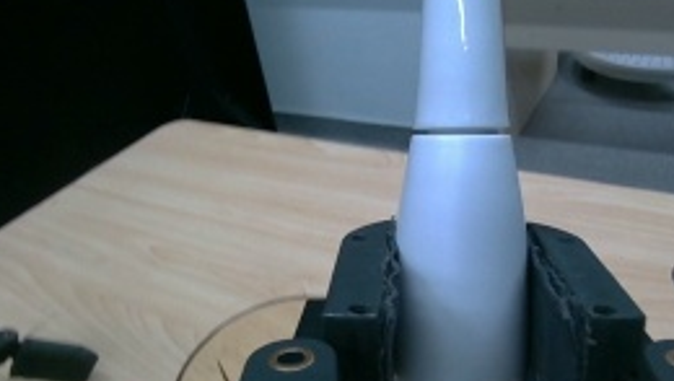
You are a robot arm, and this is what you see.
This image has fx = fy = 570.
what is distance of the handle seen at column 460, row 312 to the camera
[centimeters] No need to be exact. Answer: Depth: 9 centimeters.
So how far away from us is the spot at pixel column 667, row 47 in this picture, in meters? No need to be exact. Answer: Looks like 1.16 meters.
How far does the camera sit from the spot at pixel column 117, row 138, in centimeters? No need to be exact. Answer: Somewhere near 156 centimeters.
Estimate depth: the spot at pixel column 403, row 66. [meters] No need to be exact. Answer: 1.54 meters from the camera.
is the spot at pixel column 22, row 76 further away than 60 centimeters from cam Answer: Yes.
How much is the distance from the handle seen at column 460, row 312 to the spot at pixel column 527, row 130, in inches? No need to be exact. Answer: Around 65 inches.
